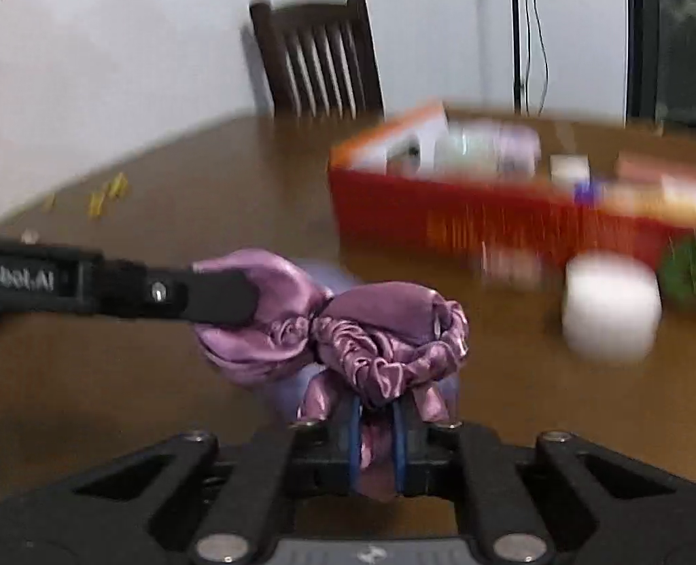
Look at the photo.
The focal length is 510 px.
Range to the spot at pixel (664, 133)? 41.4 centimeters
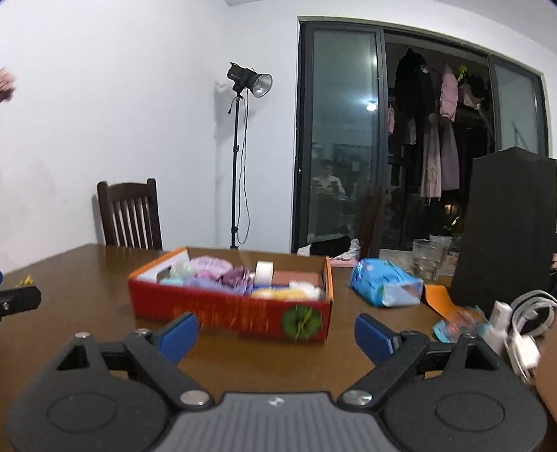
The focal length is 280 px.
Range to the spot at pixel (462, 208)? 297.0 centimeters
